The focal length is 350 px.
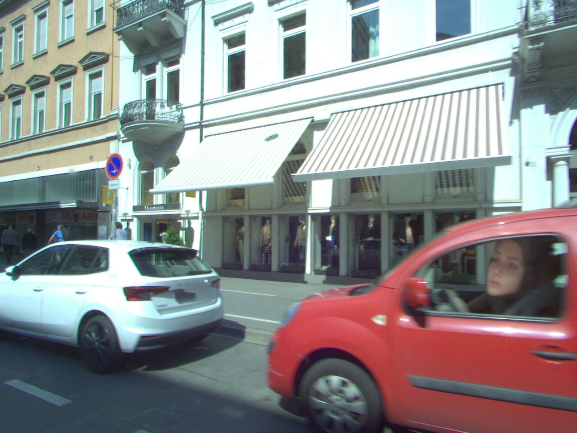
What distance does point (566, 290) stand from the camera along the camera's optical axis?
3.03 metres

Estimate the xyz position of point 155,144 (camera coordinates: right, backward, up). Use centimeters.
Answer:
(-539, -1447, 281)

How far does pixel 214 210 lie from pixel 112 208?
5.89m

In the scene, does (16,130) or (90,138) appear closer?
(90,138)

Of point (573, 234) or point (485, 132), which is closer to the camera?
point (573, 234)

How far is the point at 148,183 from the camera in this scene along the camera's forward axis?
51.4ft

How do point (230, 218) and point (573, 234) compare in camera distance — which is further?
point (230, 218)

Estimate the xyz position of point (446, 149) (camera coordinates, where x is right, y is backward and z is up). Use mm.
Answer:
(3224, -7235, 1315)

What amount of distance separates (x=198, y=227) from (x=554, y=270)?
11.8 m

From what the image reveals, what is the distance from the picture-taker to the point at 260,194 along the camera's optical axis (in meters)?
12.1

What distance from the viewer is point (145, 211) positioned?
14653 millimetres

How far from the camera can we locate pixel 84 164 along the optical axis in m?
16.7

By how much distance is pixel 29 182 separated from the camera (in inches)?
762

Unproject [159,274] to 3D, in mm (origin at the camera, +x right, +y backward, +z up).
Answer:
(-1497, -4116, -649)

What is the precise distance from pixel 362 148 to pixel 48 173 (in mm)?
17246

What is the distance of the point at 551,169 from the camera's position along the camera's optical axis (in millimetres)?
8349

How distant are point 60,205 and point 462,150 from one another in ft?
54.1

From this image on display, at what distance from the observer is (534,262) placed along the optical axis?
3232 mm

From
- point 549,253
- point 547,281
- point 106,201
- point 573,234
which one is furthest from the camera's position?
point 106,201

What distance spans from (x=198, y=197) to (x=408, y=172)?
8.47 m

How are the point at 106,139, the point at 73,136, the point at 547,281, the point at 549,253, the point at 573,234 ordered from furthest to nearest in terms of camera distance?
the point at 73,136 > the point at 106,139 > the point at 549,253 > the point at 547,281 > the point at 573,234

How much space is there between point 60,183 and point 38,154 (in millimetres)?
3289

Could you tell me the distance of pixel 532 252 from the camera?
128 inches
